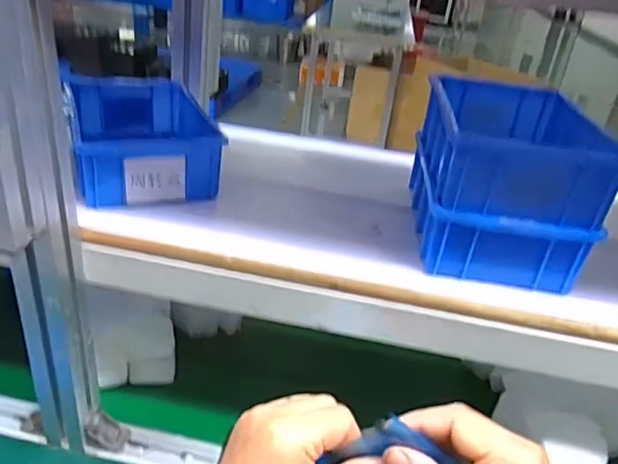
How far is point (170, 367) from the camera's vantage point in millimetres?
633

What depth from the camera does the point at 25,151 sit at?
370mm

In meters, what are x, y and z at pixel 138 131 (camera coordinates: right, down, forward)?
(-0.204, -0.120, 0.649)

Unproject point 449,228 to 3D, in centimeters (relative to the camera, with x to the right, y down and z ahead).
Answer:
(11.0, -0.3, 43.3)

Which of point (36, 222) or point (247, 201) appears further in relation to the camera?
point (247, 201)

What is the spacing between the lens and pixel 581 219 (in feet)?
1.371

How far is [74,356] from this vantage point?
0.484 m

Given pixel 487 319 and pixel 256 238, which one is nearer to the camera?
pixel 487 319

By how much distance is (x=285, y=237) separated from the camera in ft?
1.697

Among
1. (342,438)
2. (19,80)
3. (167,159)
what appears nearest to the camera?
(342,438)

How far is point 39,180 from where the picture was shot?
15.36 inches

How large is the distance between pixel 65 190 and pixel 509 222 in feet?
1.135

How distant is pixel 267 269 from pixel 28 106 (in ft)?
0.693

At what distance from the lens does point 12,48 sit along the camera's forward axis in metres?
0.339

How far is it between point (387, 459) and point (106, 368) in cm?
39.5

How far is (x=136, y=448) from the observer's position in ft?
1.796

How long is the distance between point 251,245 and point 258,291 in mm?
50

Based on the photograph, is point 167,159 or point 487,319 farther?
point 167,159

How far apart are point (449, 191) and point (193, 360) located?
0.380m

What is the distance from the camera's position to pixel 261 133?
25.58 inches

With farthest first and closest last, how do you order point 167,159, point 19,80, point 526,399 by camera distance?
point 526,399
point 167,159
point 19,80

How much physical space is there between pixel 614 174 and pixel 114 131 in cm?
50.9

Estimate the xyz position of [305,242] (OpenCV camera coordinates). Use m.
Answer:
(-0.004, 0.010, 0.517)
